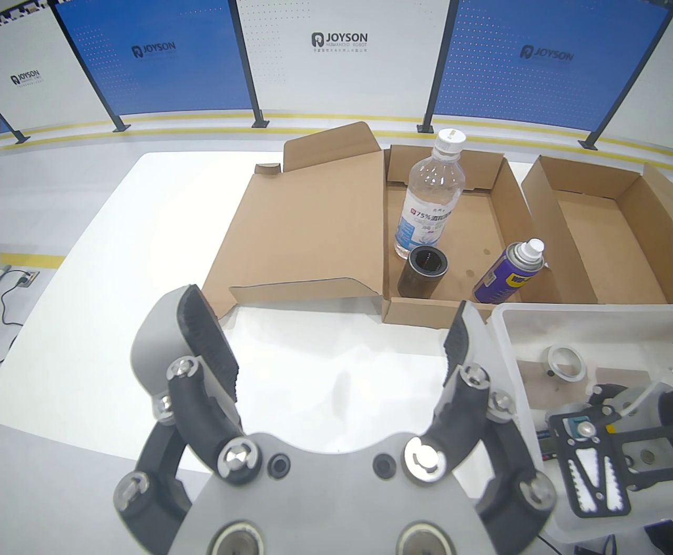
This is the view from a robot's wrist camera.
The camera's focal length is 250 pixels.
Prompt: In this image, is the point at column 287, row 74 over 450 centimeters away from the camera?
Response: no

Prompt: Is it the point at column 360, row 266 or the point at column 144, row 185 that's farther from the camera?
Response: the point at column 144, row 185

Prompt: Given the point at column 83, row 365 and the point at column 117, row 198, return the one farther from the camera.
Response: the point at column 117, row 198

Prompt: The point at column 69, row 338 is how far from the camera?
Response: 35.0 centimeters

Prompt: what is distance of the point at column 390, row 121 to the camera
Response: 216.7 centimeters

